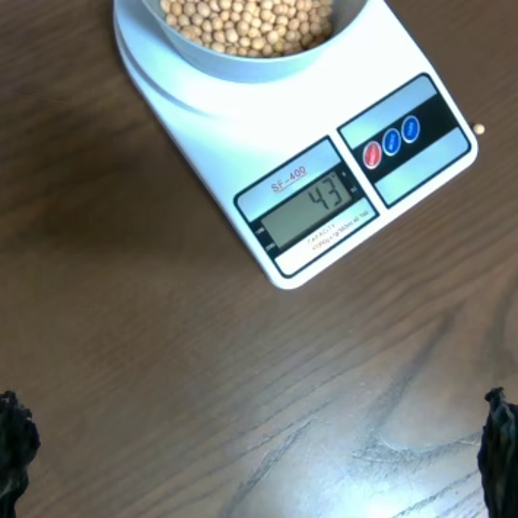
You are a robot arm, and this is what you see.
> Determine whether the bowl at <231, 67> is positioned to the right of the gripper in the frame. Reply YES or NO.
NO
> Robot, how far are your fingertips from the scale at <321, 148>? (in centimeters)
roughly 20.4 cm
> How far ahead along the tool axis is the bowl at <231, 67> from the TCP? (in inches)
roughly 6.5 in
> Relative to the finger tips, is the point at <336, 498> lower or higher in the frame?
lower
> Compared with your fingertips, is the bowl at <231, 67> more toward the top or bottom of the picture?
top
